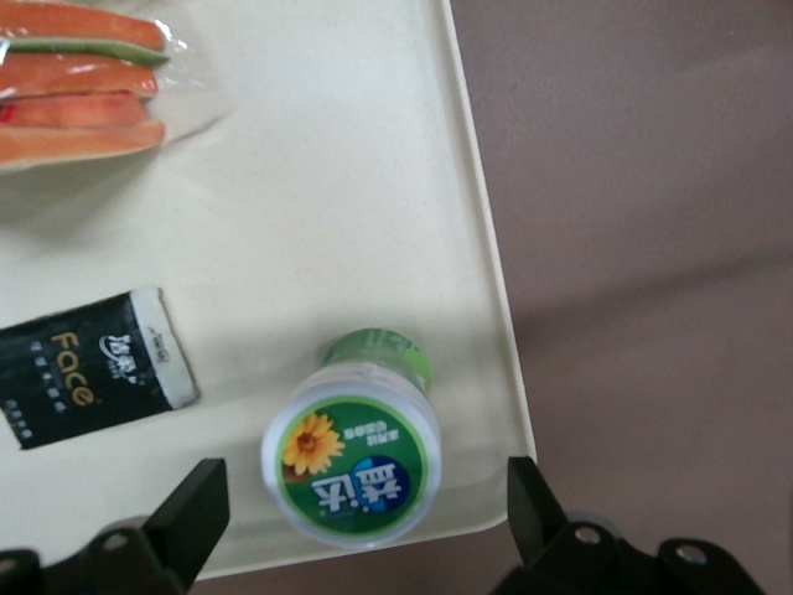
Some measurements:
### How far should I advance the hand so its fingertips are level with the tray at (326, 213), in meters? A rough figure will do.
~0.07 meters

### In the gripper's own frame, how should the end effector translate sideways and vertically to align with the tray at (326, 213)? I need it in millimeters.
24 millimeters to the left; 83 millimeters up

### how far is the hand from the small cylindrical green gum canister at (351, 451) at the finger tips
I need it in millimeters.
~18 millimeters

